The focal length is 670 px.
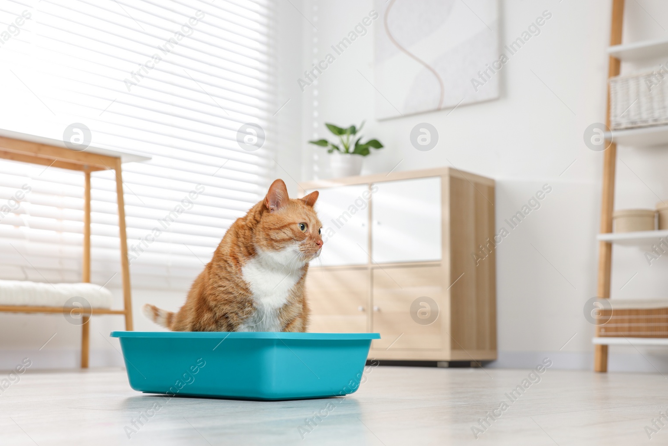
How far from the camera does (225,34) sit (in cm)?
362

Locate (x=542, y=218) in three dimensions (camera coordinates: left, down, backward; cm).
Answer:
(-95, -2, -306)

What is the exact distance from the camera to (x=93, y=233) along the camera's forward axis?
2.91m

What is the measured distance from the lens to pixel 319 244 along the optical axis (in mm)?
1266

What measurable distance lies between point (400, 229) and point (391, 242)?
0.25ft

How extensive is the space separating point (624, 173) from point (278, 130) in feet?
6.13

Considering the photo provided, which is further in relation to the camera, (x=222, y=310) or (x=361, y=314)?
(x=361, y=314)

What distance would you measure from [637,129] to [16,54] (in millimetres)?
2455

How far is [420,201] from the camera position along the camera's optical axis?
9.97ft

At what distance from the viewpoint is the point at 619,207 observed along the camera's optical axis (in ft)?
9.40

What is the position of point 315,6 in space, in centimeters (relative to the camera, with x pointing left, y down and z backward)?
(11, -130, -405)

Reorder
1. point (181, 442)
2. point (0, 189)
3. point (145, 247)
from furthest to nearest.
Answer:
point (145, 247)
point (0, 189)
point (181, 442)

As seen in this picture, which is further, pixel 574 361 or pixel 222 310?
pixel 574 361

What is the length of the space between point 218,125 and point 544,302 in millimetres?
1814

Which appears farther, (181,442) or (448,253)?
(448,253)

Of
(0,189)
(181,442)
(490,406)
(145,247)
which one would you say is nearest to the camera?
(181,442)

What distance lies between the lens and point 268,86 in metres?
3.82

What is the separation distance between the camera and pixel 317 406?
44.5 inches

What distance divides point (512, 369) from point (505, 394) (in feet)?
5.08

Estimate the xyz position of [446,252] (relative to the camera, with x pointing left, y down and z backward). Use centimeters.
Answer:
(-49, 13, -293)

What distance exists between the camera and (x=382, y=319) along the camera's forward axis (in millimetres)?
3049

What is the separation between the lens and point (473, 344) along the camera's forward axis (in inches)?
118

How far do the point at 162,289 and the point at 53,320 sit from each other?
22.1 inches
